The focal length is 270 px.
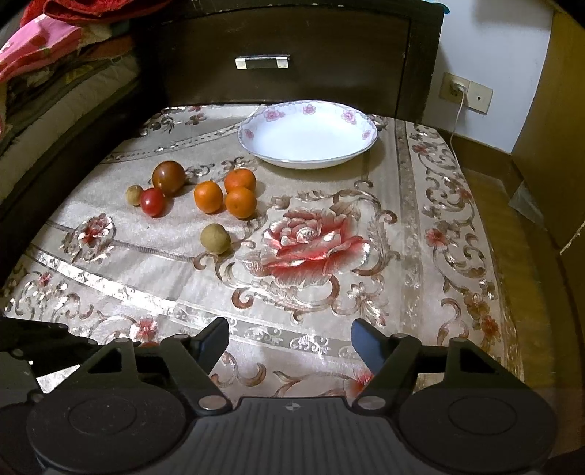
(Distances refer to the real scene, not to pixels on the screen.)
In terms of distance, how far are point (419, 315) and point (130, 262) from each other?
0.275 metres

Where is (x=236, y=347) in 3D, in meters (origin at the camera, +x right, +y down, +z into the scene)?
(-0.044, 0.067, 0.192)

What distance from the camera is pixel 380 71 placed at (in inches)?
13.17

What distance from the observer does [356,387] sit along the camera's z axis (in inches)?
6.69

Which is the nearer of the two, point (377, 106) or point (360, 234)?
point (360, 234)

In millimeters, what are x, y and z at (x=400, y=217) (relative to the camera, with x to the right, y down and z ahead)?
(109, -41, 261)

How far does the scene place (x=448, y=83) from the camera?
57.8 cm

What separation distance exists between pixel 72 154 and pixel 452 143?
0.999m

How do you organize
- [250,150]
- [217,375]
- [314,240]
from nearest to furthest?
[217,375] → [314,240] → [250,150]

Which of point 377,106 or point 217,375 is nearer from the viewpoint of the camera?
point 217,375

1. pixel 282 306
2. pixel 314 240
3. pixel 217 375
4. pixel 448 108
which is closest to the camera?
pixel 217 375

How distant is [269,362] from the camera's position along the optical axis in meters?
0.185

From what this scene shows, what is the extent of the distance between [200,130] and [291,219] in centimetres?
26.7

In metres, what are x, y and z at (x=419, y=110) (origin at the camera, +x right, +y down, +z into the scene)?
(0.206, -0.242, 0.366)

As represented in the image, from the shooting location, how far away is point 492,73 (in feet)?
1.619

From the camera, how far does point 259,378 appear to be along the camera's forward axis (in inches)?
7.00

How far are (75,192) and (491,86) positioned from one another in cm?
105.0

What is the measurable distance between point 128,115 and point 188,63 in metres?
0.162

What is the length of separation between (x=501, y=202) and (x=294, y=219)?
799 millimetres

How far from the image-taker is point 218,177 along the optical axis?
32.0 cm

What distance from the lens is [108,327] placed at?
0.198m

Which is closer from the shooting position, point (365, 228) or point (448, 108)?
point (365, 228)

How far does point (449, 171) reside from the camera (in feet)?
1.023
